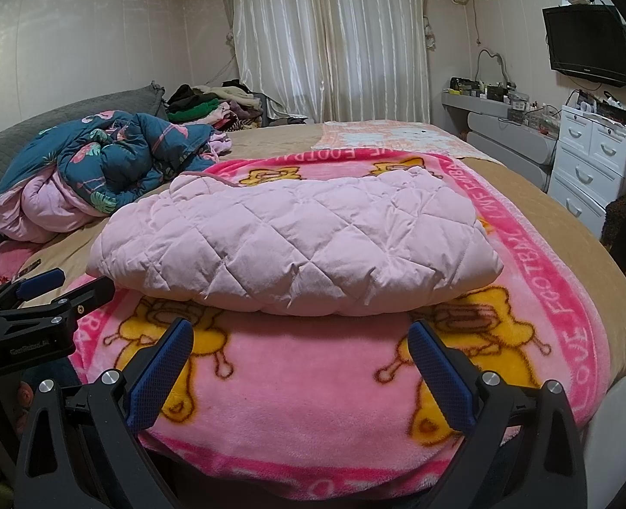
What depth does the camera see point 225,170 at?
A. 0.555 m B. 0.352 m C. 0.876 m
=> C.
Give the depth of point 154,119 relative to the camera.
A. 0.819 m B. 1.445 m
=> A.
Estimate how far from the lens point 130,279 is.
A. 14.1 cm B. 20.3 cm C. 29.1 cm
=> C.
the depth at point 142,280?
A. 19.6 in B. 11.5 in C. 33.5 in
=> B.
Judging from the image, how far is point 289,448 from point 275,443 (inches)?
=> 0.6 in
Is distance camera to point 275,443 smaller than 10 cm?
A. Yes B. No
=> B.
